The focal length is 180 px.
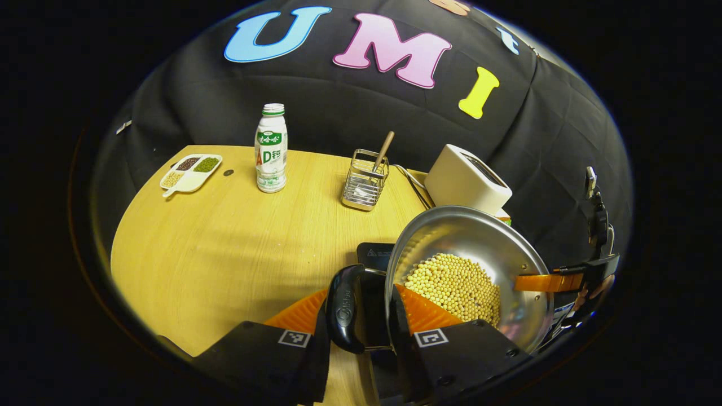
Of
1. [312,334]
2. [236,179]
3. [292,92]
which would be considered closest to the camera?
[312,334]

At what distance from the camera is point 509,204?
0.730 m

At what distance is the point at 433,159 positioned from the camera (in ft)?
2.313

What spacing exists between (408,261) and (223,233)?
300 millimetres

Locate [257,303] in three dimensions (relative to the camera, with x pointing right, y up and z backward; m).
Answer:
(-0.139, -0.148, -0.182)

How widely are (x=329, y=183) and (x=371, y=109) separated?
13.17 inches

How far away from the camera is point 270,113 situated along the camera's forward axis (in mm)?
237

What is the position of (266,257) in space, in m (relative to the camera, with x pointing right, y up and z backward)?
(-0.145, -0.090, -0.242)

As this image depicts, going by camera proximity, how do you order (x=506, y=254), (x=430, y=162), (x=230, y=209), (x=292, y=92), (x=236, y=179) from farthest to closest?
1. (x=430, y=162)
2. (x=292, y=92)
3. (x=236, y=179)
4. (x=230, y=209)
5. (x=506, y=254)

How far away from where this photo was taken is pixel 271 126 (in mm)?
252

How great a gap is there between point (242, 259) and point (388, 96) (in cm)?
63.2

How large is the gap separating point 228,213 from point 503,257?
19.87 inches

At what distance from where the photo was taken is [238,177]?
1.178 feet

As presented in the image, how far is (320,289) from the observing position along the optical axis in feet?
0.749

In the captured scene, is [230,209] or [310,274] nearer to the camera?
[310,274]

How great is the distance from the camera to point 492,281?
0.221 meters

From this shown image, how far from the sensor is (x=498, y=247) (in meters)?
0.229

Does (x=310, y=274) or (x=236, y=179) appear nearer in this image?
(x=310, y=274)

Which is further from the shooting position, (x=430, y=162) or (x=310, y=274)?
(x=430, y=162)

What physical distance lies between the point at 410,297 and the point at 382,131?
0.604 metres

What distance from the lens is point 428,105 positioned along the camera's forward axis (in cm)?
52.0

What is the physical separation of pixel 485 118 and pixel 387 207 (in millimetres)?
681

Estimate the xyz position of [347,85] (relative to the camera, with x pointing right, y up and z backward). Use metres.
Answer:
(-0.042, 0.430, -0.445)
